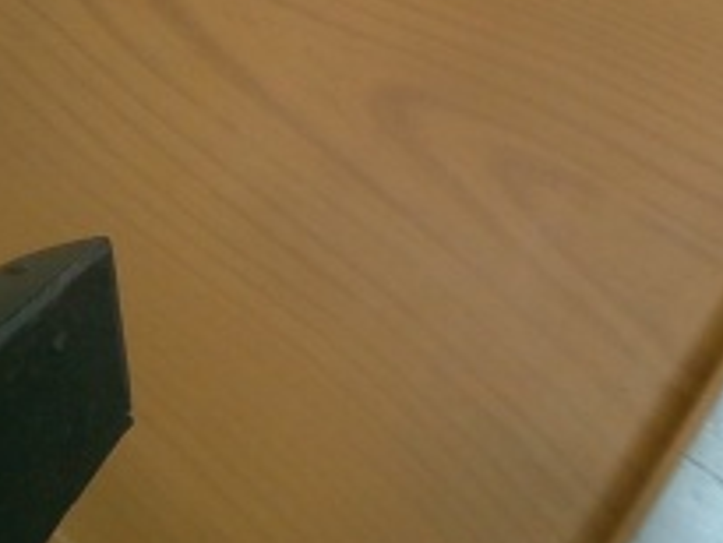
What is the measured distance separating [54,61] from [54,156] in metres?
0.035

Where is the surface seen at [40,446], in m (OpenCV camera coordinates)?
(-0.030, 0.016, 0.077)

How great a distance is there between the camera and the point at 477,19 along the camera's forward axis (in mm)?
213

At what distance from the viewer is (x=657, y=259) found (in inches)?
6.99

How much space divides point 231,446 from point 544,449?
0.234ft

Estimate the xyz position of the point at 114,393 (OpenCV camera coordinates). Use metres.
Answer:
(-0.028, 0.014, 0.091)

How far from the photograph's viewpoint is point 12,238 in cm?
21.9

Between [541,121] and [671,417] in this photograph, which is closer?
[671,417]

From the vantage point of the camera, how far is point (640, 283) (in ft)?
0.578

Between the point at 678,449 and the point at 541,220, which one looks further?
the point at 541,220

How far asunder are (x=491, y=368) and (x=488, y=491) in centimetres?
2.7

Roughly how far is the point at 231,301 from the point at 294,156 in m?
0.043

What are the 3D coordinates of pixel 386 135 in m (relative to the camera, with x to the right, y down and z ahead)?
(0.007, -0.037, 0.206)

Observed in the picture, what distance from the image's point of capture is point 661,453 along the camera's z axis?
0.156 meters

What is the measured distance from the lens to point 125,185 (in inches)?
8.58

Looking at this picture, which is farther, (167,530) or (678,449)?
(167,530)

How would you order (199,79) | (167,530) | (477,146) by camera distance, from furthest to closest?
(199,79) → (477,146) → (167,530)

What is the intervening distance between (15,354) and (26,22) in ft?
0.693

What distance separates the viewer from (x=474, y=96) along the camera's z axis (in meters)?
0.204

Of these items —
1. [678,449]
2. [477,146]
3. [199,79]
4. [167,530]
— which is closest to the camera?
[678,449]

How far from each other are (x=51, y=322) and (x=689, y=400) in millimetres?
133

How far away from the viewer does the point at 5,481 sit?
0.236ft

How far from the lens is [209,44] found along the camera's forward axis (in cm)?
23.0
